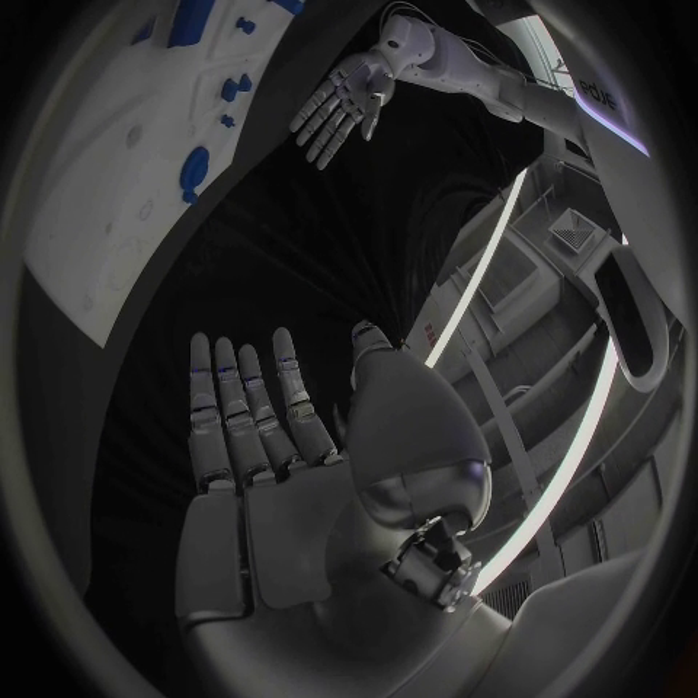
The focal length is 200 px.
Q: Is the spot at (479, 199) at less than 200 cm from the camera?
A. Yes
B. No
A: A.
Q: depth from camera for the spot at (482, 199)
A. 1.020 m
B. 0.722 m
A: A.
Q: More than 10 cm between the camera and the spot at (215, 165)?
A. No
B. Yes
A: B.
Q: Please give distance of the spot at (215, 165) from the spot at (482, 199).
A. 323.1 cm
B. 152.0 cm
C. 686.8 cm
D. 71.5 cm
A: B.
